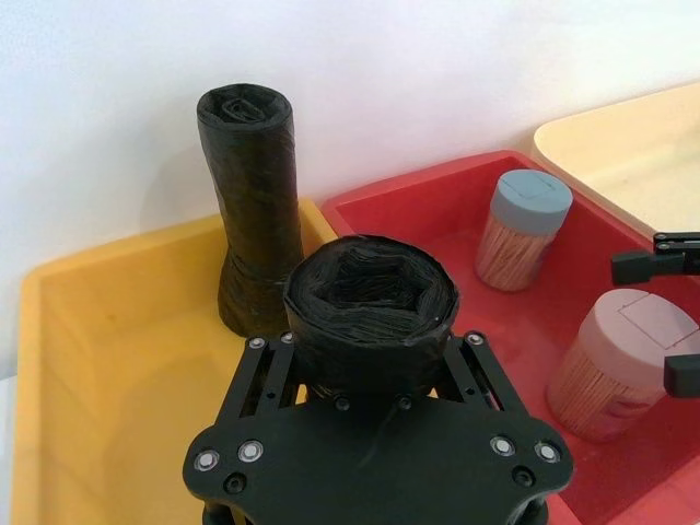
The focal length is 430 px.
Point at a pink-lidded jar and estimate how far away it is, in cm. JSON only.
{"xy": [606, 383], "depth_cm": 22.0}
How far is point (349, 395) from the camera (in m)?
0.118
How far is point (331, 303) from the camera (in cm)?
13.7
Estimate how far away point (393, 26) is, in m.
0.265
